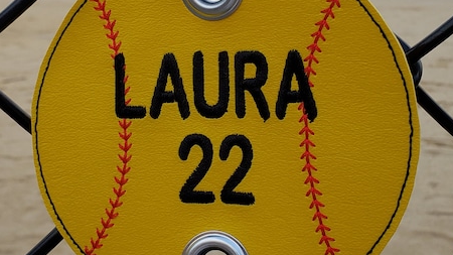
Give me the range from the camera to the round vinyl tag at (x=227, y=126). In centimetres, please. 35.5 cm
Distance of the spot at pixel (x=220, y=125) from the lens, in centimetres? 35.5 cm
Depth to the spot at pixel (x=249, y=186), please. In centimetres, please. 35.8 cm
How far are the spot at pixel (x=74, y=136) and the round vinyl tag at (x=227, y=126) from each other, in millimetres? 46 mm
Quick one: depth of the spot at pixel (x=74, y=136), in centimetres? 36.5 cm
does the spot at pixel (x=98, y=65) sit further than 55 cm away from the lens no
